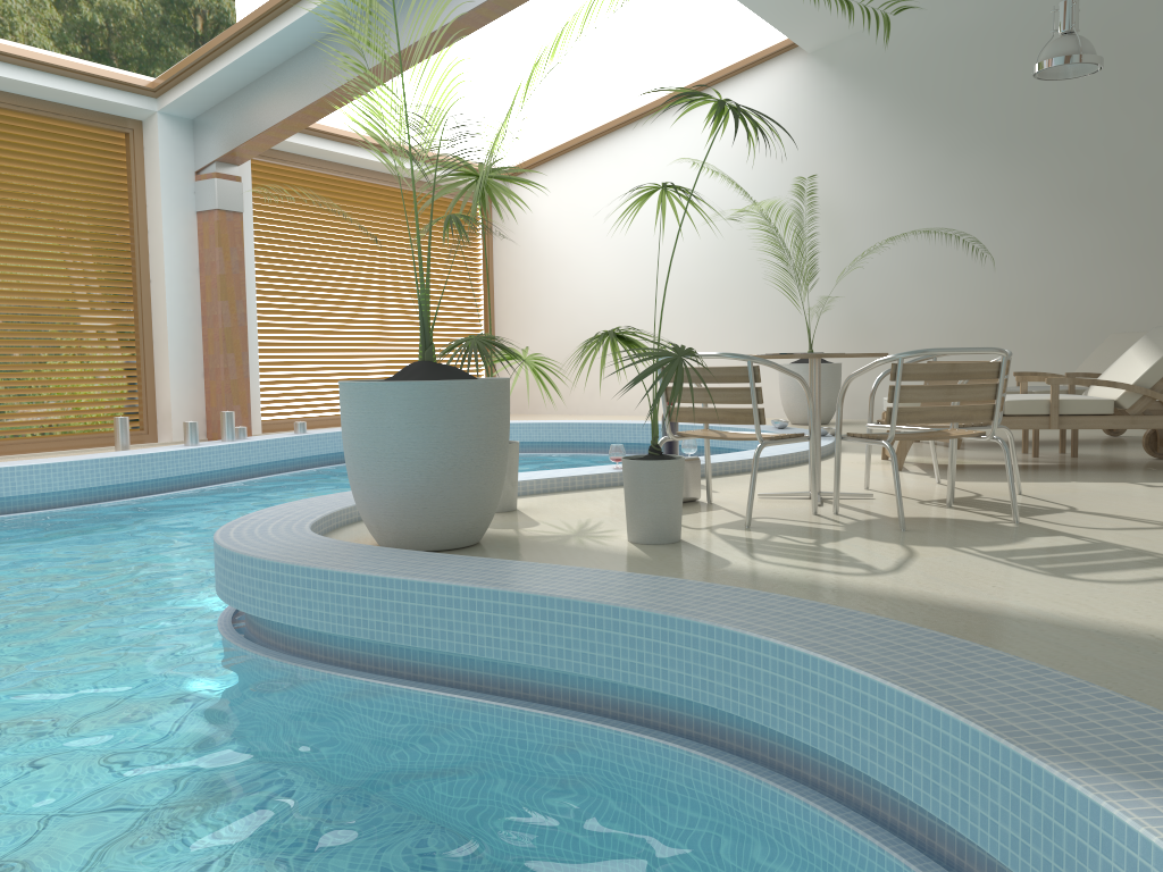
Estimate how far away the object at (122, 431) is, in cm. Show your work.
Edges: (121, 416), (122, 450)
True size ~ 27.8 cm
Apparent size = sqrt((122 - 121)**2 + (450 - 416)**2) = 34 px
Focal length ~ 1010 px
Distance from the camera = focal length * true size / apparent size = 1010 * 27.8 / 34 = 825.8 cm
